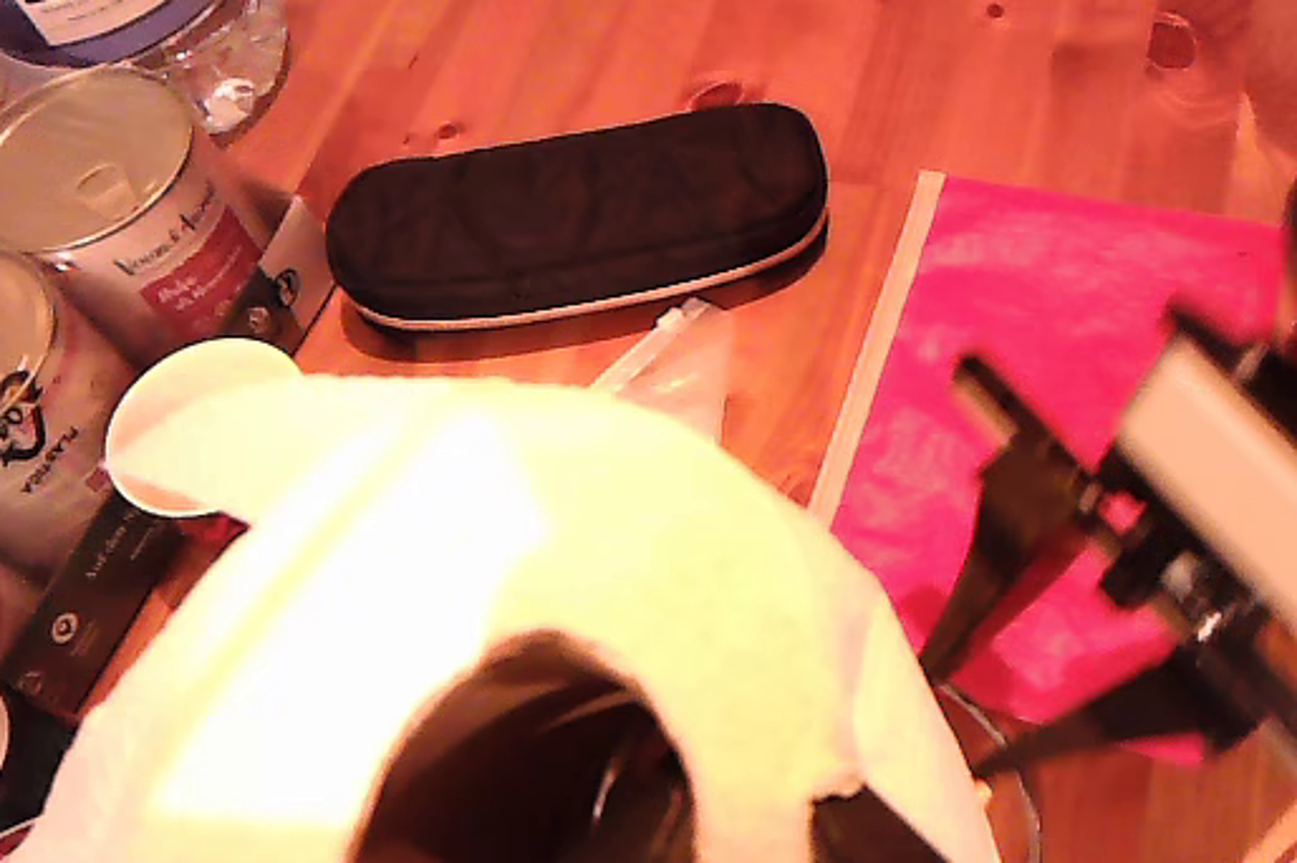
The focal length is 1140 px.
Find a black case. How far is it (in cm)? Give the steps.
Pixel: (579, 213)
Opposite edges: (329, 264), (829, 182)
Size in the image = sqrt((829 - 329)**2 + (264 - 182)**2) = 507 px
True size ~ 23.4 cm
Depth = focal length * true size / size in the image = 1140 * 23.4 / 507 = 52.6 cm
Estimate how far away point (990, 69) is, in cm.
59.3
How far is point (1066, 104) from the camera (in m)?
0.575
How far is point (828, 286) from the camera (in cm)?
54.3
